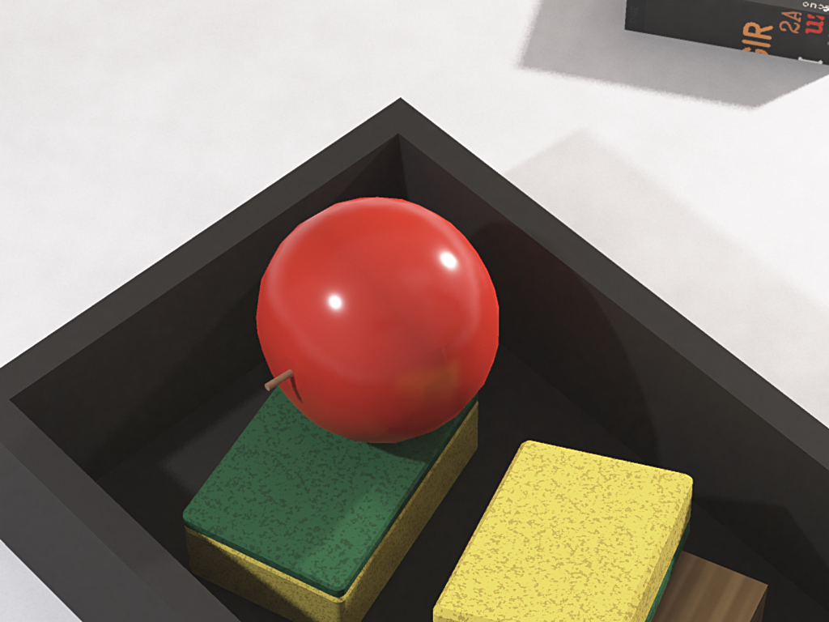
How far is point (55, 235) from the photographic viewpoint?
0.985 m

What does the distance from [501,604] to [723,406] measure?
11.9cm

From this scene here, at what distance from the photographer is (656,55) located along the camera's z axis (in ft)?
3.419

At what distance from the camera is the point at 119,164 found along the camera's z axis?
1.008m

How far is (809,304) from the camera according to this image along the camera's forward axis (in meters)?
0.958

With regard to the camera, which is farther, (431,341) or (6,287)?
(6,287)

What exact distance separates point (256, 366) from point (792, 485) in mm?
211

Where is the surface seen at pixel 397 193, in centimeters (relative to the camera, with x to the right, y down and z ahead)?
(-0.6, -4.3, 93.7)

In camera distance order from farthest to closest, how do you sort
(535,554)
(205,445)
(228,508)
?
(205,445) > (228,508) > (535,554)

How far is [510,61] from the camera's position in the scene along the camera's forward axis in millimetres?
1041

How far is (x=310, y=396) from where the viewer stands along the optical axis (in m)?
0.833

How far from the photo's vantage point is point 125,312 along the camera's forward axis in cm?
86.3

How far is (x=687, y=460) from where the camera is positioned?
88.5cm

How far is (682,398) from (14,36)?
35.0cm

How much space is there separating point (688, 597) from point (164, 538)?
189 mm

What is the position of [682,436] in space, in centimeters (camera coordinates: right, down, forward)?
(9.3, 4.3, 87.8)

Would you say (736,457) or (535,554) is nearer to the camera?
(535,554)

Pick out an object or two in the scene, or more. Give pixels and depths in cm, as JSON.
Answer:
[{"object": "sponge", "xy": [319, 511], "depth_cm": 85.5}]
